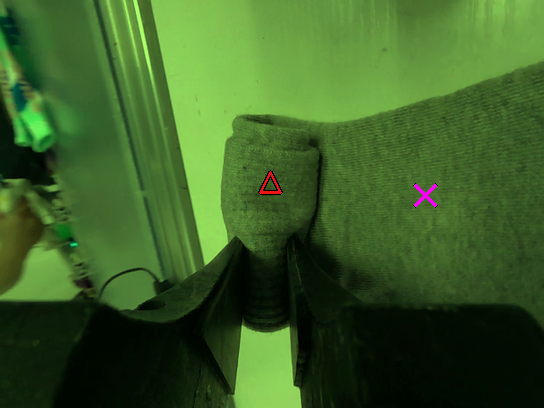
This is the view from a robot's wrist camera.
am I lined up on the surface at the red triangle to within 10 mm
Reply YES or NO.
NO
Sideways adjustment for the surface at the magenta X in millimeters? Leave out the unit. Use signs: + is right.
52
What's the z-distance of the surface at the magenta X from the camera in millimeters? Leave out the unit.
106
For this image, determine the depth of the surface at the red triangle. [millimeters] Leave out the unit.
125
